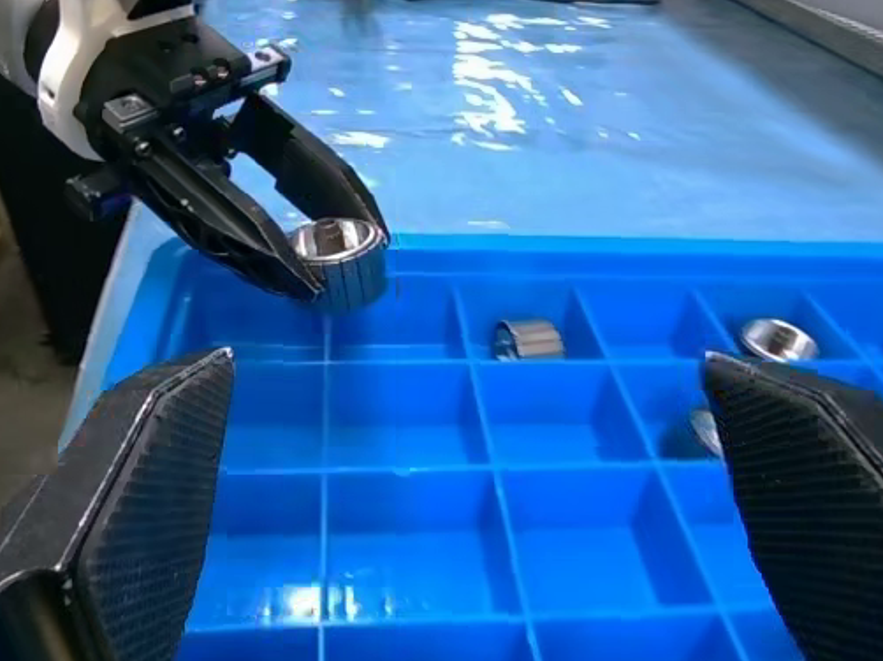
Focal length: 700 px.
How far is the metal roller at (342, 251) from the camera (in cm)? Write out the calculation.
Physical size ≈ 3.2 cm
Opposite edges: (330, 219), (362, 304)
Size in pixels = sqrt((362 - 330)^2 + (304 - 219)^2) = 91 px
Depth = focal length * physical size / size in pixels = 700 * 3.2 / 91 = 24.6 cm
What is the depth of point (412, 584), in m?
0.216
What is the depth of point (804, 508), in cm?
7.8
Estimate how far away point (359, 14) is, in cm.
77.9
